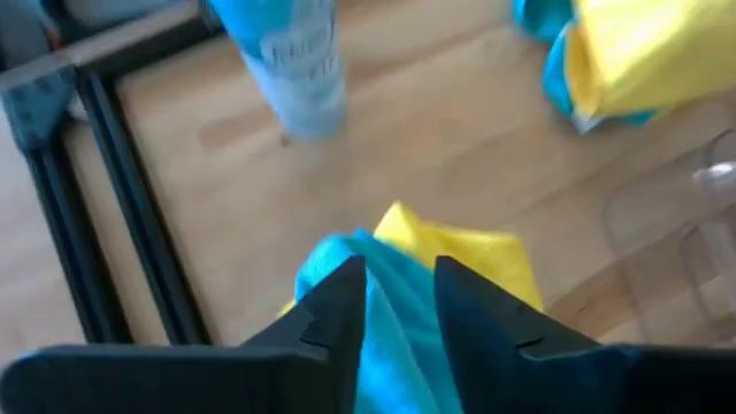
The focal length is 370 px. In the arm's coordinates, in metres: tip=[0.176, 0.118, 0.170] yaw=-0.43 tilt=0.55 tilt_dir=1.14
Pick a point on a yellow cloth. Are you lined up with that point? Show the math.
Yellow cloth: at (489, 252)
Where the gripper would land: (388, 281)
Offset right in the image ≈ 0.077 m
Offset up in the image ≈ 0.021 m
Image right, in the arm's axes = (cos(yaw), sin(yaw)) = (cos(-0.43), sin(-0.43)) = (0.909, -0.417)
Image up, in the arm's axes = (-sin(yaw), cos(yaw)) = (0.417, 0.909)
Move = offset right * image right + offset up * image up = 0.077 * (0.909, -0.417) + 0.021 * (0.417, 0.909) = (0.079, -0.013) m
New position = tip + move = (0.176, 0.118) + (0.079, -0.013) = (0.255, 0.105) m
Distance to move = sqrt(0.079^2 + (-0.013)^2) = 0.080 m
Lined up (within 0.02 m)? 0.080 >= 0.02, so no
